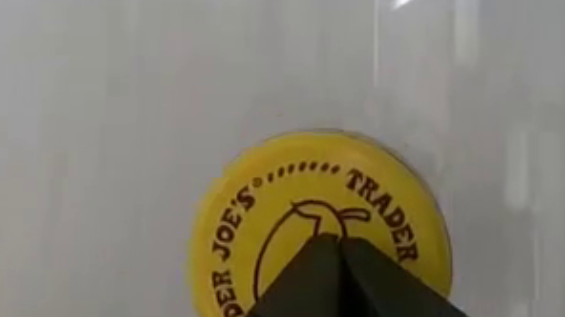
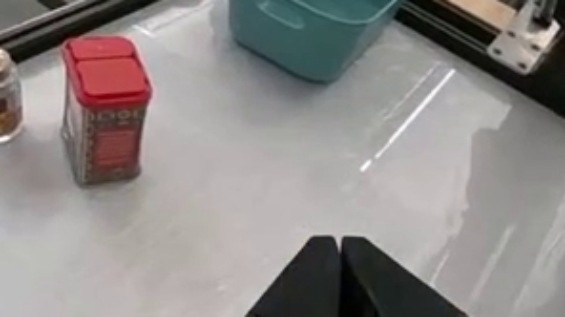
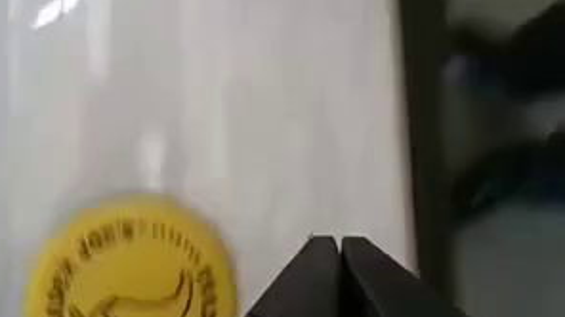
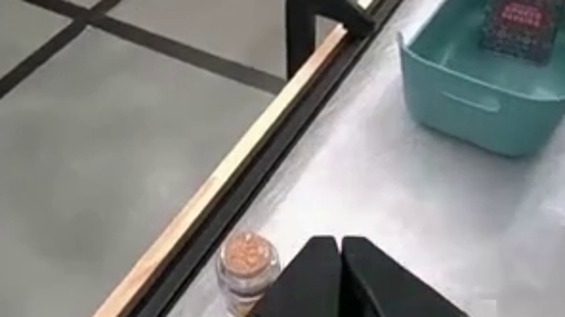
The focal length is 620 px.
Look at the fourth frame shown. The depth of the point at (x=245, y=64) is 76.0 inches.
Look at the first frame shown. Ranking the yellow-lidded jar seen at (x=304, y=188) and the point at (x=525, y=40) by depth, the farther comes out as the point at (x=525, y=40).
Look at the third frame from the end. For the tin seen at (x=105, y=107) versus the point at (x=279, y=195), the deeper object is the point at (x=279, y=195).
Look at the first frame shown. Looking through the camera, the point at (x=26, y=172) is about 8.7 inches away.
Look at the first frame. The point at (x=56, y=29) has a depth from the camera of 8.7 inches.
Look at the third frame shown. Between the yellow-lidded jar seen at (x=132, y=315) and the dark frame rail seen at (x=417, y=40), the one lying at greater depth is the dark frame rail.
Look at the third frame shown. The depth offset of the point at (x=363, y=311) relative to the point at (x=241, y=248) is -7.1 inches.
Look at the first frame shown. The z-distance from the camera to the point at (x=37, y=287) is 8.7 inches.
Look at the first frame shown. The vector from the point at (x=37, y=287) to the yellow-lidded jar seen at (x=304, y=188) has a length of 5.9 inches.
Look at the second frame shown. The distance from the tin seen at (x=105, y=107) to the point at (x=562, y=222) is 15.3 inches.
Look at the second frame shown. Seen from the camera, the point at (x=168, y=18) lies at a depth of 23.5 inches.
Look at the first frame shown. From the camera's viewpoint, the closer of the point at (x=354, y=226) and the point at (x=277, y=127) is the point at (x=354, y=226).
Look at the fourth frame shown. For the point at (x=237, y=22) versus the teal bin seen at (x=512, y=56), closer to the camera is the teal bin seen at (x=512, y=56).
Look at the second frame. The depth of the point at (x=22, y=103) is 17.4 inches.
